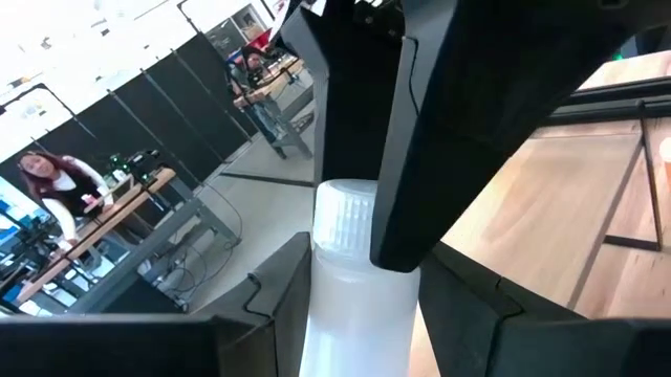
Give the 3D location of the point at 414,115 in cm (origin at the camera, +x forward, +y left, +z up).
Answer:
(6.4, -1.5, 1.4)

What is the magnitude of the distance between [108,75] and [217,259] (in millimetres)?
2378

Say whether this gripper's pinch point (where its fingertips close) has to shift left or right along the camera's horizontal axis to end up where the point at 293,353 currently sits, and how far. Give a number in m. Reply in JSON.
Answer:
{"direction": "left", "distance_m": 0.020}

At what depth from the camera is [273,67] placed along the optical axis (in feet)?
10.790

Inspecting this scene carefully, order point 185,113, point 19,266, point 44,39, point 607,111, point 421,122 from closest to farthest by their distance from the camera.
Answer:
point 421,122 → point 607,111 → point 19,266 → point 44,39 → point 185,113

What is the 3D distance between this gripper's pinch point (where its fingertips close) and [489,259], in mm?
204

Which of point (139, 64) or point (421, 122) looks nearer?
point (421, 122)

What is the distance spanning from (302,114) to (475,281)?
3.549 meters

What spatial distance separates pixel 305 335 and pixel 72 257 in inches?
110.43

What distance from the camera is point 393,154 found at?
0.236ft

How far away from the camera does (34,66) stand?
3197 millimetres

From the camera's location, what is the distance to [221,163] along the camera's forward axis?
14.080 ft

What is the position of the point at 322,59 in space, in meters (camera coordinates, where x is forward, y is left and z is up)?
(0.114, 0.005, 0.045)

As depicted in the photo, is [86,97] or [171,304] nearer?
[171,304]

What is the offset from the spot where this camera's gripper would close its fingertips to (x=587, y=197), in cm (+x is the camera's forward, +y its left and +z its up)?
(15.7, -18.8, 1.4)

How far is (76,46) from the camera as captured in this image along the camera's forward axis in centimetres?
336.0

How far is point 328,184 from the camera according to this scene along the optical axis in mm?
97

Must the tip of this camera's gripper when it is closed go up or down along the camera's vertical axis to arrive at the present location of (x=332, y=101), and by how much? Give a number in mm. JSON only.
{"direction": "up", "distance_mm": 50}

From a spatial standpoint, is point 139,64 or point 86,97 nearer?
point 86,97

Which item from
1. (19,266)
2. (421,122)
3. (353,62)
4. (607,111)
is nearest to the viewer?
(421,122)

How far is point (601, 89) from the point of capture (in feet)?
1.821

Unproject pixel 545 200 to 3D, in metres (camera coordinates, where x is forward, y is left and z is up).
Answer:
(0.287, -0.177, -0.008)

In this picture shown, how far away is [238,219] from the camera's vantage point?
3.233 m

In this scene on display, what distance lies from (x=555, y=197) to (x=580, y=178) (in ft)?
0.086

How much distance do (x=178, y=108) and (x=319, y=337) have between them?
442.8 cm

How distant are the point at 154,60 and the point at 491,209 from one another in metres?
4.368

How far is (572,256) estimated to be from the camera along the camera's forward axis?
0.782ft
